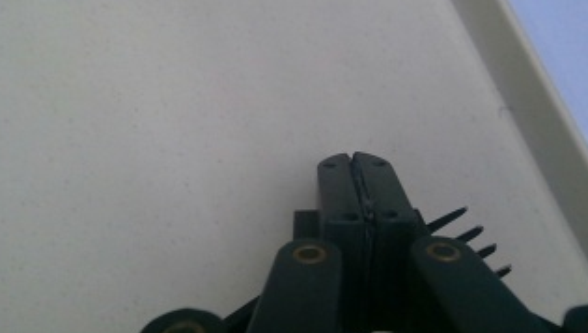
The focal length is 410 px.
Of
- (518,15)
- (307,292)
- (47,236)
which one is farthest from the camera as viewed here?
(518,15)

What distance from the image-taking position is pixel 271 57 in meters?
0.122

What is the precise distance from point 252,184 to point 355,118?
0.036m

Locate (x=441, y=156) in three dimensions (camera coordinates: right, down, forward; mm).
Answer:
(44, -3, 118)

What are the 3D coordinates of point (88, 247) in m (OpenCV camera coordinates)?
(-0.053, 0.021, 0.108)

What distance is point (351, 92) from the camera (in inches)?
4.76

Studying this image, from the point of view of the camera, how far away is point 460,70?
0.407 feet

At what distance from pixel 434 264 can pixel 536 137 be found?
0.240 feet

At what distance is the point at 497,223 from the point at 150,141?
0.102 meters

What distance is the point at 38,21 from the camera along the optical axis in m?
0.120

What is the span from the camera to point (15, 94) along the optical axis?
116 mm

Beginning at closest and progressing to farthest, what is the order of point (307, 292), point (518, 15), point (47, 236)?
point (307, 292)
point (47, 236)
point (518, 15)

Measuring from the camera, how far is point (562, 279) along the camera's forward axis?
0.113 m

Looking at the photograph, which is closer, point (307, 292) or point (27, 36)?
point (307, 292)

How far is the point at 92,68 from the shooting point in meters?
0.118

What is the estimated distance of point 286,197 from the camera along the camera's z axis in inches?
4.47

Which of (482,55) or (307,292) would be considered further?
(482,55)

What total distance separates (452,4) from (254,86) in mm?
69

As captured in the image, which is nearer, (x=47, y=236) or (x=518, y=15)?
(x=47, y=236)

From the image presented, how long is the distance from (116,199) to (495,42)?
0.389 feet

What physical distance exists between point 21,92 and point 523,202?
0.484ft

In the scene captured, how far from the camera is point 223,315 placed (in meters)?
0.106

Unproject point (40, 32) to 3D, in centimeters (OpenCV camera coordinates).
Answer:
(-7.3, -3.9, 12.0)
